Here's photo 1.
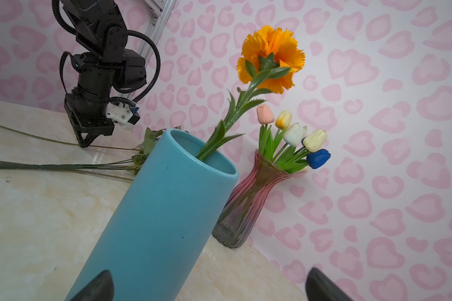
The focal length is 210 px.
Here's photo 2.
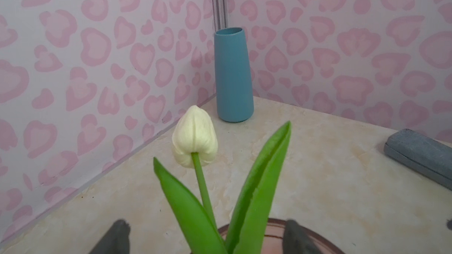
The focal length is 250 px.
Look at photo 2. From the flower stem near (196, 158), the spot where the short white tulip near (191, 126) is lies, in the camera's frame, 4 mm to the left, 23 mm up and 2 mm forward.
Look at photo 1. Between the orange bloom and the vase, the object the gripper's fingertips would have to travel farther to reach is the orange bloom.
